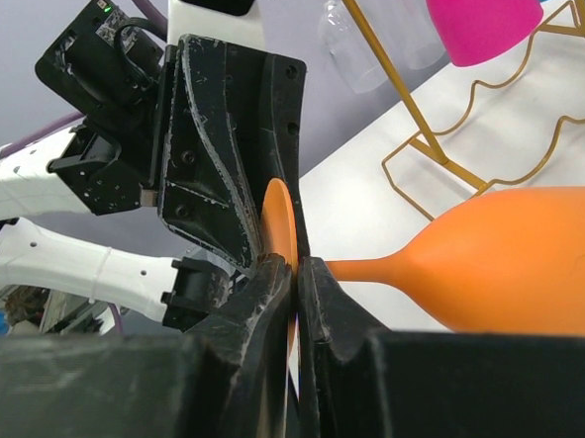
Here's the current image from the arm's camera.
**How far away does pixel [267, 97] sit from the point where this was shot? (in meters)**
~0.223 meters

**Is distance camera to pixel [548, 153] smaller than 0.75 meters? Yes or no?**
Yes

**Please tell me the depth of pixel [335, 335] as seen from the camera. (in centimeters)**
~7.9 centimeters

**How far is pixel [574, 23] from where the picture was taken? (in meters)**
~0.543 meters

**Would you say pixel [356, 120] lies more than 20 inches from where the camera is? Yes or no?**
Yes

